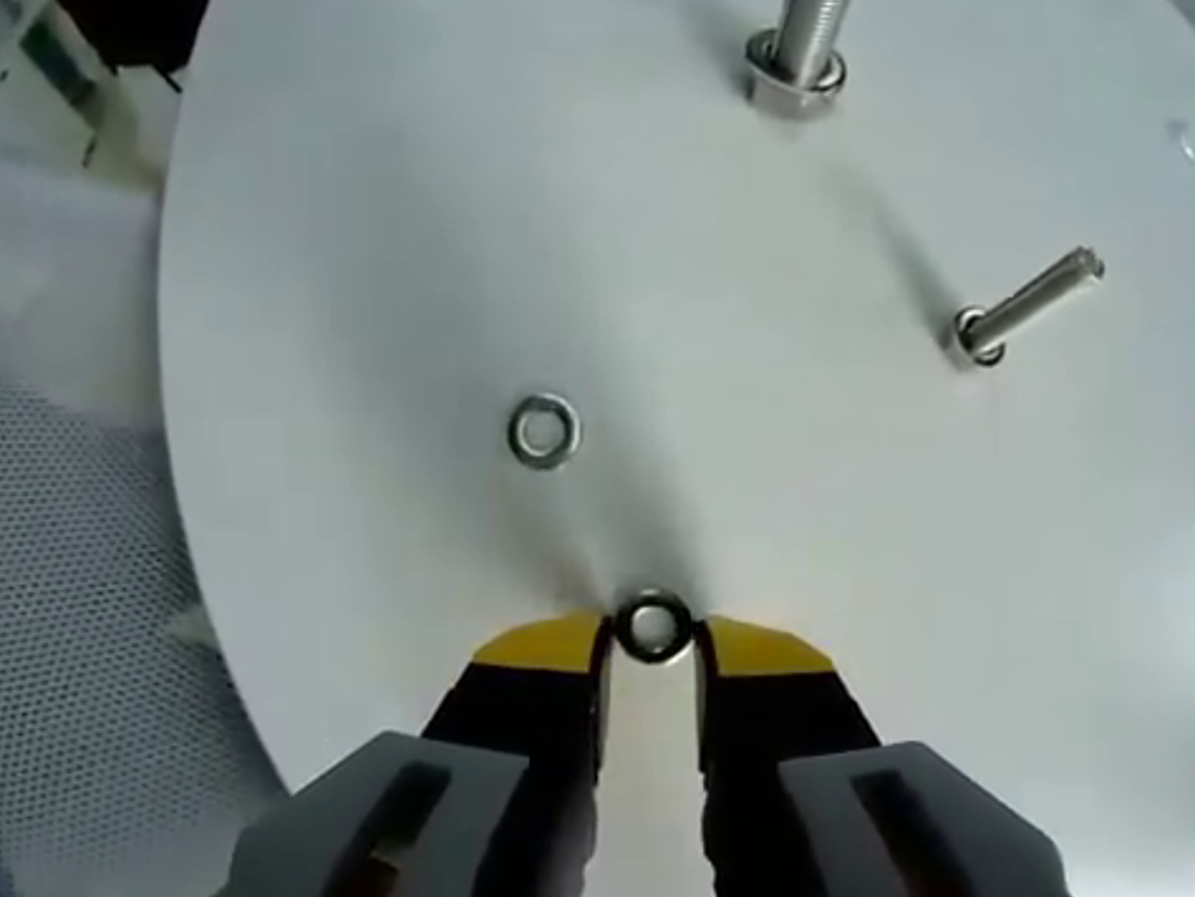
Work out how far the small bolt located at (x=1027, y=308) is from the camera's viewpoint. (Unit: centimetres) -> About 10.7 cm
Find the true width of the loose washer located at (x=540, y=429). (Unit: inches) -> About 0.7 in
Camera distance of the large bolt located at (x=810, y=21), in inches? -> About 4.9 in
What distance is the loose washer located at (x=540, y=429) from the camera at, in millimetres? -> About 134 mm
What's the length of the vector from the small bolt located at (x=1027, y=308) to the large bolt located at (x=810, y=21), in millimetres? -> About 102 mm
